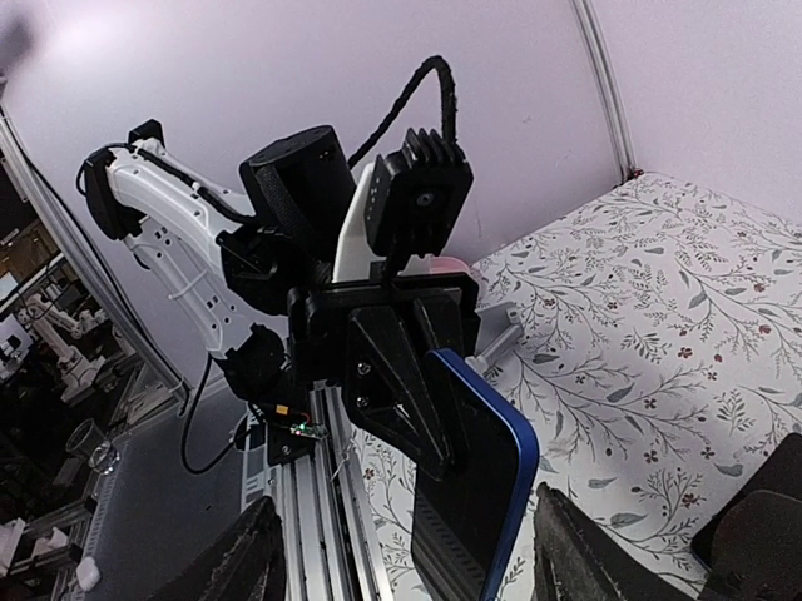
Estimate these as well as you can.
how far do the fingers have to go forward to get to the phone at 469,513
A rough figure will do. 0.04 m
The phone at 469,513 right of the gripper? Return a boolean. true
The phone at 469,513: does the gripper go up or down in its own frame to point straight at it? down
